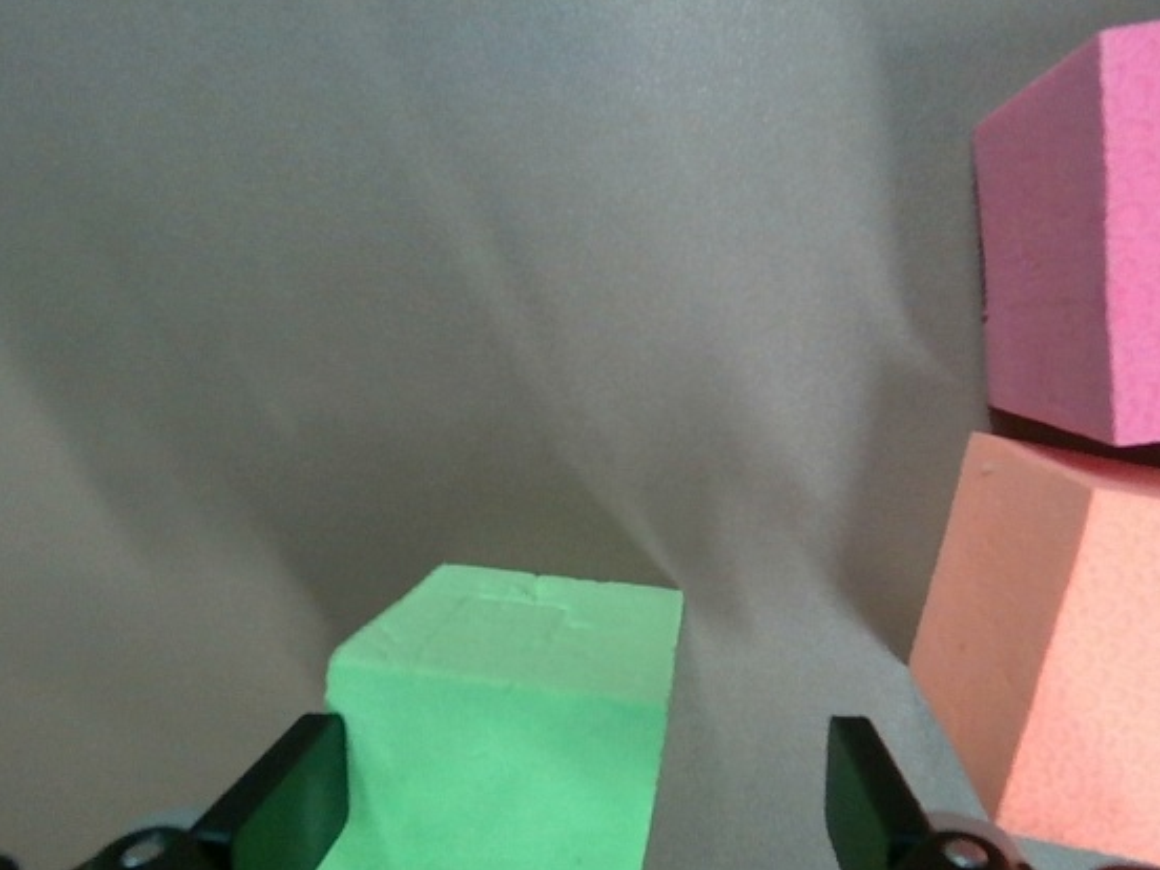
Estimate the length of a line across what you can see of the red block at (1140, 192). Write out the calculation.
Real size ≈ 6.0 cm
Endpoints: (1140, 24), (1140, 444)
Size in the image = 444 - 24 = 420 px
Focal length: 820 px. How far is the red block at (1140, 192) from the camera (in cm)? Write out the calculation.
Depth = focal length × real size / size in the image = 820 × 6.0 / 420 = 11.7 cm
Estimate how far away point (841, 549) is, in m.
0.188
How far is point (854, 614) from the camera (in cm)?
19.1
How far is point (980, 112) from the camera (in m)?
0.171
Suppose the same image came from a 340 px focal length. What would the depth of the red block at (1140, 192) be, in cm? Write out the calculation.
Depth = focal length × real size / size in the image = 340 × 6.0 / 420 = 4.9 cm
